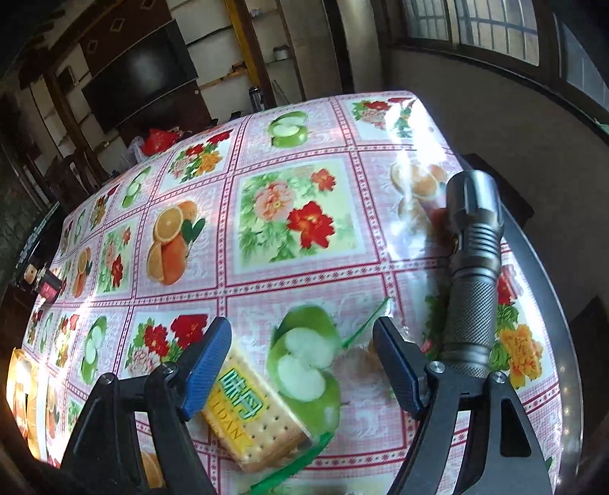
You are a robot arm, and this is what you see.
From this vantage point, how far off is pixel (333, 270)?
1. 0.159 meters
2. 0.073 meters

1.

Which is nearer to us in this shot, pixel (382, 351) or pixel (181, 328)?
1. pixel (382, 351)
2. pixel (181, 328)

1.

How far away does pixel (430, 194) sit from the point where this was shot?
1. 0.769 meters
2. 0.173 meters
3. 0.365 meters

2.

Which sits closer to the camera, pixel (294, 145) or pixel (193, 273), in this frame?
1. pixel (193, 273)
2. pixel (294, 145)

1.

